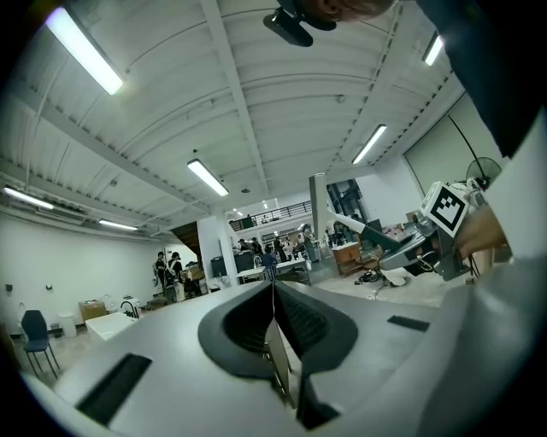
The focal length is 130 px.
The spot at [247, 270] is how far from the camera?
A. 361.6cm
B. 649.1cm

A. 361.6cm

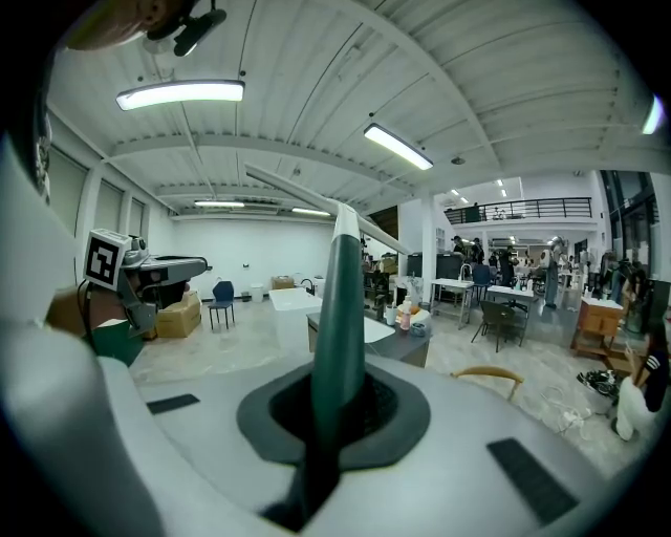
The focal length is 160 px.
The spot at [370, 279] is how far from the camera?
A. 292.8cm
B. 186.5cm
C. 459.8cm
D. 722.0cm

C. 459.8cm

